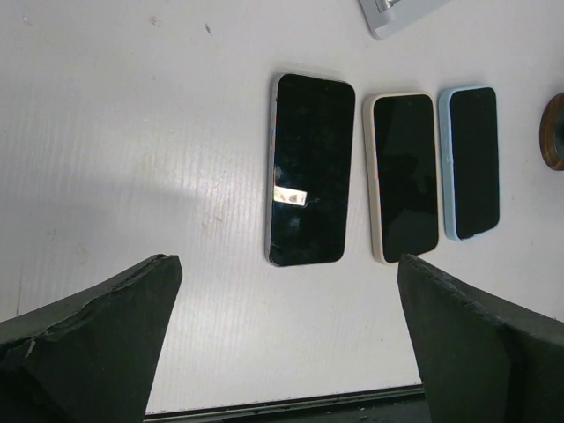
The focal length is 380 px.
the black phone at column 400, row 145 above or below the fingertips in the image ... above
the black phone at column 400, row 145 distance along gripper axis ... 17.7 cm
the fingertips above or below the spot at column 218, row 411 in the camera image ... above
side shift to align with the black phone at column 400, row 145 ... 9.6 cm right
